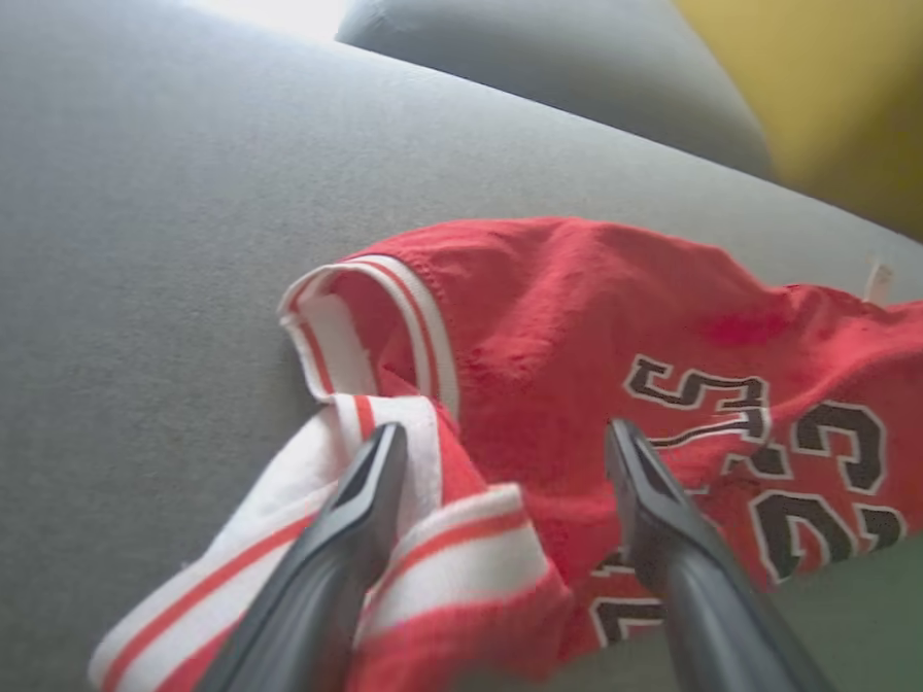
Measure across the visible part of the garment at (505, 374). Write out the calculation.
Real size ≈ 15.9 cm
Edge pixels: (456, 222), (594, 649)
Size in the image = √((594 - 456)² + (649 - 222)²) = 449 px
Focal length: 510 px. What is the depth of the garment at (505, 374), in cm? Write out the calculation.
Distance from the camera = focal length × real size / size in the image = 510 × 15.9 / 449 = 18.1 cm
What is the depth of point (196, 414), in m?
0.169
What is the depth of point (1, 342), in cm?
16.2
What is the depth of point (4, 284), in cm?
17.4
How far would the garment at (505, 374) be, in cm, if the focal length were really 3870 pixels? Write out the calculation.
Distance from the camera = focal length × real size / size in the image = 3870 × 15.9 / 449 = 137.0 cm
